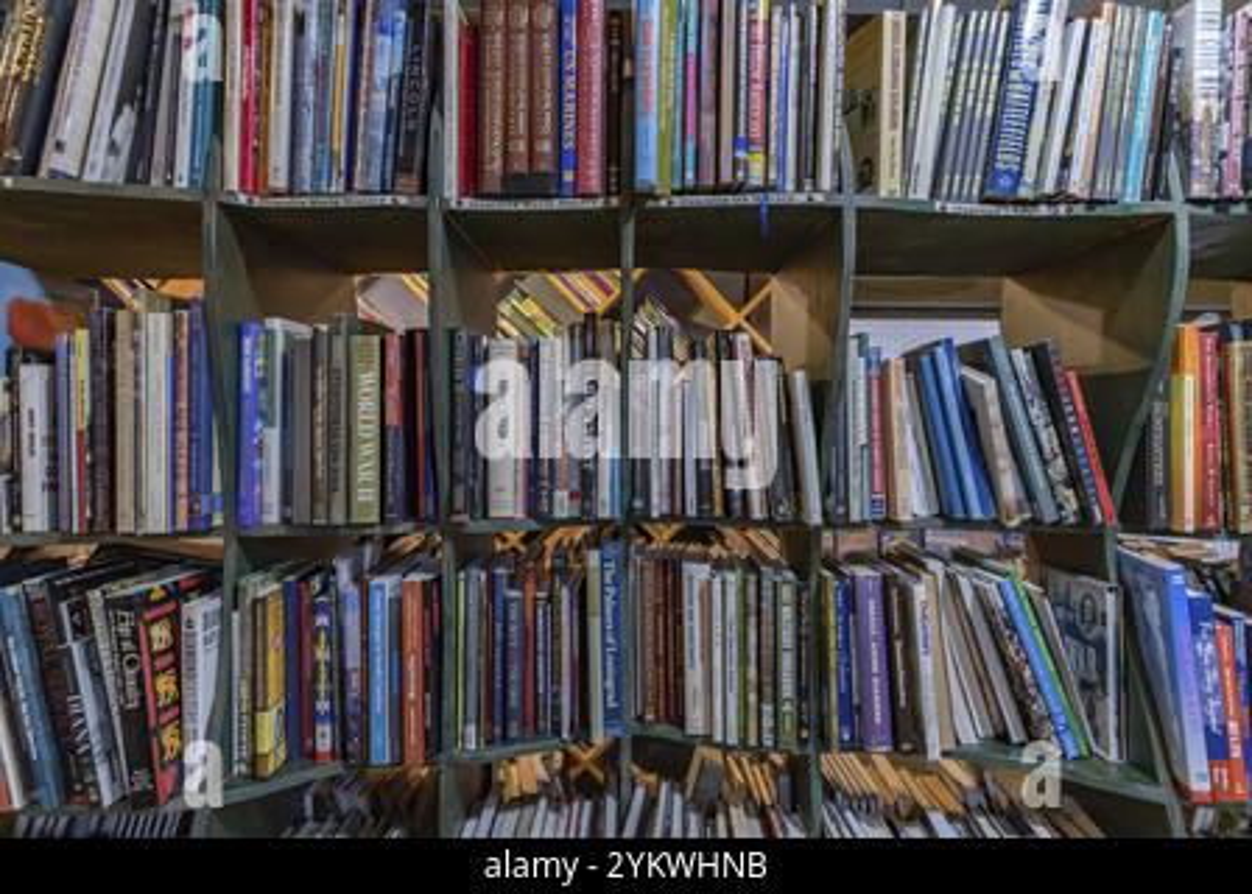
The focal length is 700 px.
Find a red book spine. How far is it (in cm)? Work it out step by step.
Pixel: (163, 694)
Endpoints: (160, 602), (166, 803)
Size in pixels = sqrt((166 - 160)^2 + (803 - 602)^2) = 201 px
Real size ≈ 24.2 cm
Distance from the camera = focal length * real size / size in pixels = 700 * 24.2 / 201 = 84.3 cm
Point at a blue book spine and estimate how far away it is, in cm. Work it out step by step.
Pixel: (250, 420)
Endpoints: (250, 526), (252, 322)
Size in pixels = sqrt((252 - 250)^2 + (526 - 322)^2) = 204 px
Real size ≈ 25.0 cm
Distance from the camera = focal length * real size / size in pixels = 700 * 25.0 / 204 = 85.8 cm
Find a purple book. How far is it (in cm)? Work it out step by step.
Pixel: (873, 660)
Endpoints: (864, 568), (878, 750)
Size in pixels = sqrt((878 - 864)^2 + (750 - 568)^2) = 183 px
Real size ≈ 22.9 cm
Distance from the camera = focal length * real size / size in pixels = 700 * 22.9 / 183 = 87.6 cm
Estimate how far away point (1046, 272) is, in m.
1.054
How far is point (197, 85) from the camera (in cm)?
83.0
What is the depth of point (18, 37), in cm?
80.2
